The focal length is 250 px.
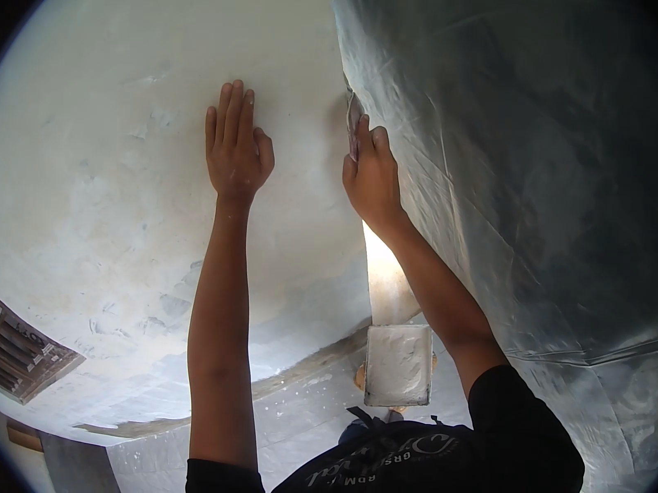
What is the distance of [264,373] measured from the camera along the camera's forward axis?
1.02 metres

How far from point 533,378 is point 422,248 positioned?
339mm

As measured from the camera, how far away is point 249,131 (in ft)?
0.92

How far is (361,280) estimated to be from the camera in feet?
2.48

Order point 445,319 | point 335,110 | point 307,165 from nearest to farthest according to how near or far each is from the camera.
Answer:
point 445,319 < point 335,110 < point 307,165

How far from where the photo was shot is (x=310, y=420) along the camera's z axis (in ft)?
4.03

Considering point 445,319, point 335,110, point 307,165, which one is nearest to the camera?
point 445,319

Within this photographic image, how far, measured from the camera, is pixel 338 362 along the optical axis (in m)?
1.43

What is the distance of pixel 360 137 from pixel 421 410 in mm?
1456

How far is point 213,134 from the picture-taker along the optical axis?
28.2cm

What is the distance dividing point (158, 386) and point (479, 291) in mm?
1099

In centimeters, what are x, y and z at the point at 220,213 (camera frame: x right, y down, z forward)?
(-15.0, -4.6, 32.6)

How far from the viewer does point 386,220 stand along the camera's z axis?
320 mm

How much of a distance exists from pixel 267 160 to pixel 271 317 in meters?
0.50

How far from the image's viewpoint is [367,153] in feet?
0.97

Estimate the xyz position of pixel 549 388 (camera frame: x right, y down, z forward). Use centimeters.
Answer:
(36.1, 23.3, 24.2)

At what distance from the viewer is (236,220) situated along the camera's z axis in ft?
1.07

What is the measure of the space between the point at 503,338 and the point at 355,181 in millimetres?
401

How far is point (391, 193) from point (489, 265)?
7.61 inches

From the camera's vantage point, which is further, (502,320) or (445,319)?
(502,320)

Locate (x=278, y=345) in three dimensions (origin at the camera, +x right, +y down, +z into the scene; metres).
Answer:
(-0.188, 0.361, 0.865)
